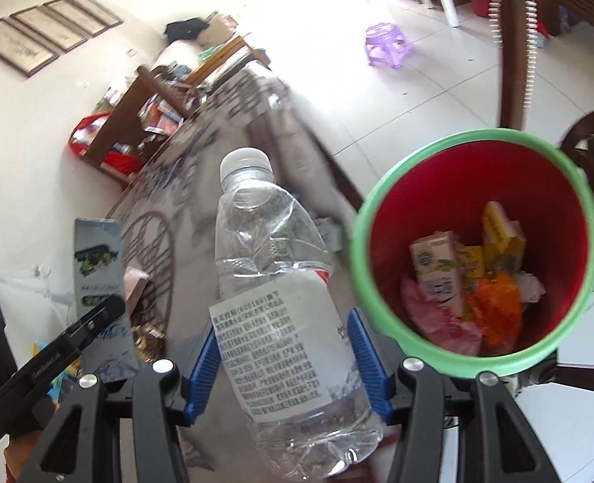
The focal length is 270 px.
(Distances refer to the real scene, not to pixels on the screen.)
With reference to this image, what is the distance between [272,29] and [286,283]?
3.948 metres

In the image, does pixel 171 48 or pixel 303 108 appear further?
pixel 171 48

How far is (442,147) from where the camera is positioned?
26.0cm

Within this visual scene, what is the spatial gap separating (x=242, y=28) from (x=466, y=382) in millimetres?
3620

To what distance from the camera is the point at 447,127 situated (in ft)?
3.333

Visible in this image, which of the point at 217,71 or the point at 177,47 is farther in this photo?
the point at 177,47

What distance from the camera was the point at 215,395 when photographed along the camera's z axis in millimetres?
253

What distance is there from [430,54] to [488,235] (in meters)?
1.577

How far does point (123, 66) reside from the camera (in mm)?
1504

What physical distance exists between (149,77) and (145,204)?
16.89 inches

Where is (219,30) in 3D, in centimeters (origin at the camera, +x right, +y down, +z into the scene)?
(-87.7, -245.9, 231.7)

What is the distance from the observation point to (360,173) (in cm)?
119.0

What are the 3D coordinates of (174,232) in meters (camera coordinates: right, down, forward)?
(-0.210, -0.015, 0.428)

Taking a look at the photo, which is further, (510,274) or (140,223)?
(140,223)

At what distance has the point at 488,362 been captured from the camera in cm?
13.8

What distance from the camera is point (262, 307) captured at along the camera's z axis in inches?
3.96

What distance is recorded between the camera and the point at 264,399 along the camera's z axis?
92 mm
